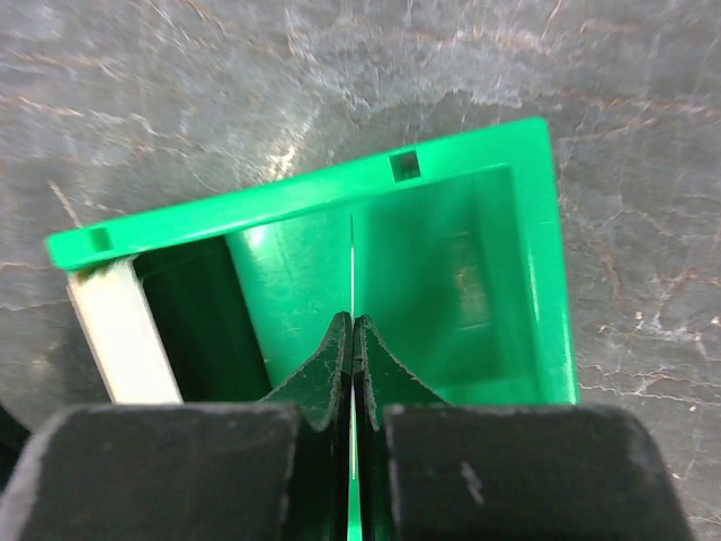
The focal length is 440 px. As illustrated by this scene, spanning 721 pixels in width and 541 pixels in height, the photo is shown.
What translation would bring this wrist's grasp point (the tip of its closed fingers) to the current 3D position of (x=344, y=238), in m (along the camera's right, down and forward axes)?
(-0.004, -0.033, 0.047)

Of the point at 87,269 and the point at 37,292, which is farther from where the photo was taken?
the point at 37,292

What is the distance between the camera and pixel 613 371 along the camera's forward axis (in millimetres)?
200

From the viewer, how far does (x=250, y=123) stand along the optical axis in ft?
0.62

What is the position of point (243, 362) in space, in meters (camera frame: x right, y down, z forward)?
(-0.051, 0.040, 0.198)

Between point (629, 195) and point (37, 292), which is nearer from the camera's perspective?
point (629, 195)

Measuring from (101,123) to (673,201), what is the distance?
0.25m

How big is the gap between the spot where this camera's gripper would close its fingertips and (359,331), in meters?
0.02

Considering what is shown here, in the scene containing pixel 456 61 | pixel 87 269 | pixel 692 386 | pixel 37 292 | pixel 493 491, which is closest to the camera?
pixel 493 491

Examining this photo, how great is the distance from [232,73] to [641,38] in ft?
0.53

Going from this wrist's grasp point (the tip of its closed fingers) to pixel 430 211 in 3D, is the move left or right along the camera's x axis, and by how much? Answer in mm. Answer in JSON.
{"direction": "right", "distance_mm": 33}

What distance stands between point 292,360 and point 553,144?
0.15m

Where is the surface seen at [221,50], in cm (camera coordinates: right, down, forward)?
(-5.7, -9.3, 18.3)

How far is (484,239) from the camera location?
0.616ft

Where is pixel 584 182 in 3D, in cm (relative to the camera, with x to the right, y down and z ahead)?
(9.3, -3.7, 18.1)

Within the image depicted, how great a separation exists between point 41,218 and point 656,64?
27.7 cm

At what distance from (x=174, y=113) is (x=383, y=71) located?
9.3 centimetres

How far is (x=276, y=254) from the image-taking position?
0.665 feet

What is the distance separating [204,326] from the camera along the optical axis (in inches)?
7.03

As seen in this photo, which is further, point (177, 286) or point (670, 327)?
point (670, 327)

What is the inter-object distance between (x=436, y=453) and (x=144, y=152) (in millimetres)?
206

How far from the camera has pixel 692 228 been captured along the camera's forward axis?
0.18 meters

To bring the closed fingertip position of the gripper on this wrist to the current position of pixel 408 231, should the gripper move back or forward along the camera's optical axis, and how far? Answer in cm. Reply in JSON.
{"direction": "forward", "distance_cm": 4.3}

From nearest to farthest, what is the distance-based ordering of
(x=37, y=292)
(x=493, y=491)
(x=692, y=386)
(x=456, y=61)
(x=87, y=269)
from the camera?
(x=493, y=491) → (x=87, y=269) → (x=456, y=61) → (x=692, y=386) → (x=37, y=292)

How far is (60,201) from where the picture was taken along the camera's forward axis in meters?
0.21

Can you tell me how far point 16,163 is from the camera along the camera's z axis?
20.7 centimetres

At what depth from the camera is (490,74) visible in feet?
0.57
